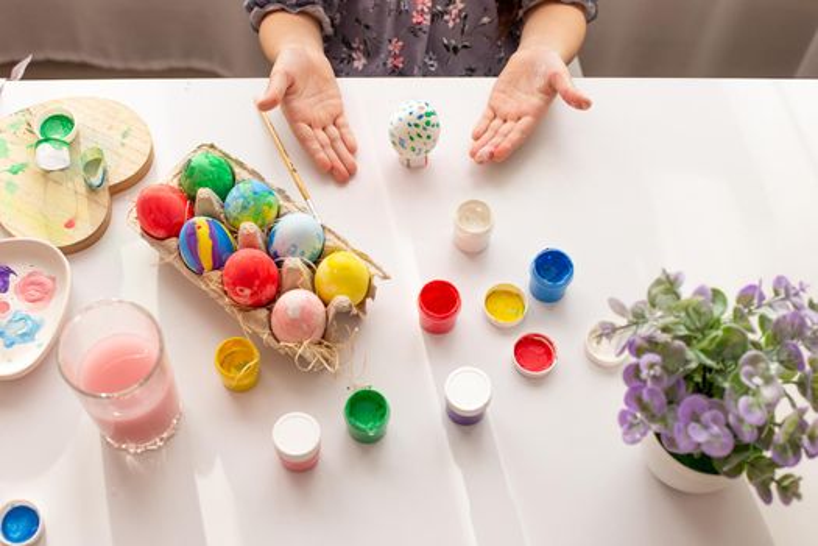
**The glass of pink liquid: how wide?**
about 3in

**Check whether the width of the multicolored egg @ [415, 131] is under 3in. Answer yes or no.**
yes

**Estimate the cardboard egg carton's real width, not how big it looks in the image.**
about 4in

**Let me know the length of the glass of pink liquid.**
about 5in

